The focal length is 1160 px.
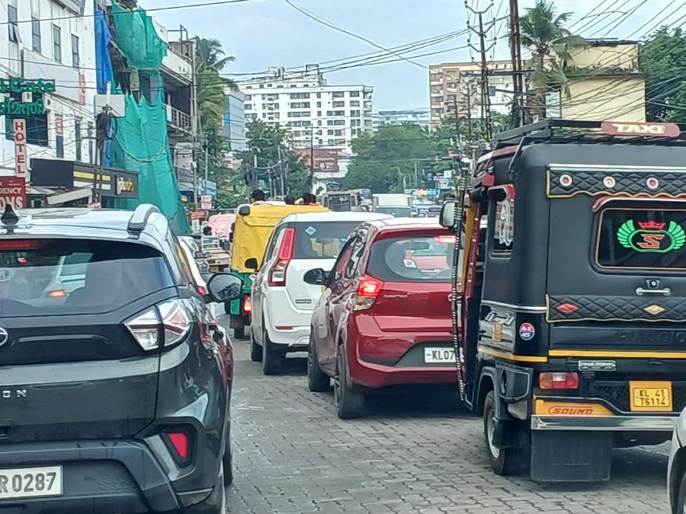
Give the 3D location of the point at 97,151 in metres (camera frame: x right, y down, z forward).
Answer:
(-9.17, -3.93, 43.27)

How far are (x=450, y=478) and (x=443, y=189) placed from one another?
66366mm

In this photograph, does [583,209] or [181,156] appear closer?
[583,209]

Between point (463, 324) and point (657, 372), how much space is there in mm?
1869

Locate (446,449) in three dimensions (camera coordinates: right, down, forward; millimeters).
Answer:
(795, 1484, 8897)

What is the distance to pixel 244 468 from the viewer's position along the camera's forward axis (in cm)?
838

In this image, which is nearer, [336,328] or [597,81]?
[336,328]

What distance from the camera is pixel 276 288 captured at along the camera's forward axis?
13.9 meters

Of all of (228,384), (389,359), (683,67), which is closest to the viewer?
(228,384)

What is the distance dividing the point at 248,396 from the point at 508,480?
5.16m

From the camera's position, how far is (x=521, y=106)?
33.8 meters

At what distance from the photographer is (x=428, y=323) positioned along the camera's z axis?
982 centimetres

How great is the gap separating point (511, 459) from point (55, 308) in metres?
3.84

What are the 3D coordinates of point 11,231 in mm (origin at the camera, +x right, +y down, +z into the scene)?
(-1455, -114, 5073)

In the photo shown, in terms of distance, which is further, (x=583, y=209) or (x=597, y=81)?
(x=597, y=81)

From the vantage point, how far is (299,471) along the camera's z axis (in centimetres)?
819

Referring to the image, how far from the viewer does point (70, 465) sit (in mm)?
4733

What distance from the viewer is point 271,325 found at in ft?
45.5

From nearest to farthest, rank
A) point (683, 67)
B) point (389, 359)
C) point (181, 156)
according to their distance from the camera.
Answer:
1. point (389, 359)
2. point (683, 67)
3. point (181, 156)

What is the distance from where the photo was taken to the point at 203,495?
498 cm

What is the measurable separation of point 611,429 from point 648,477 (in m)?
0.99

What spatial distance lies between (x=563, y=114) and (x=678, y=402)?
145ft

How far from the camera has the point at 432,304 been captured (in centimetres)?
987
